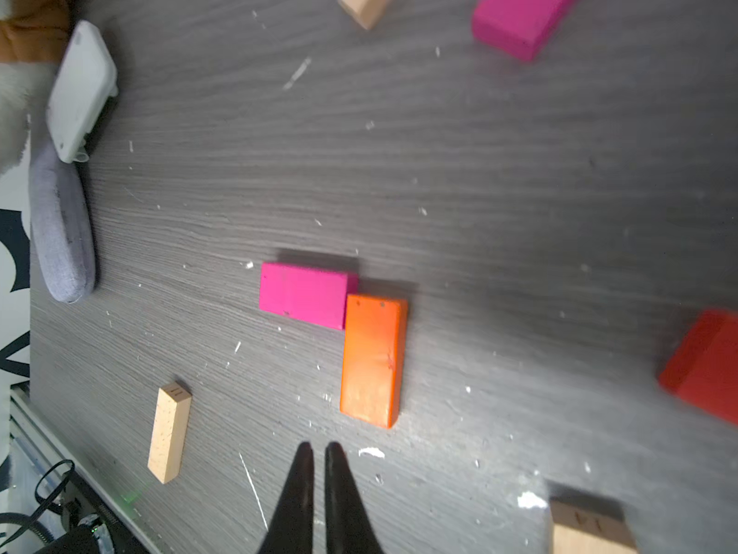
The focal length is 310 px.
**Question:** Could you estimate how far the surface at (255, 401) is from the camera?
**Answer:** 21.0 cm

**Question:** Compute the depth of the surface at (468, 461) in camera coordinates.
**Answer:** 15.7 cm

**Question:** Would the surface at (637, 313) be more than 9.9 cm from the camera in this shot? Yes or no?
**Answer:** Yes

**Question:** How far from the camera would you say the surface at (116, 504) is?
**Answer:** 29.4 cm

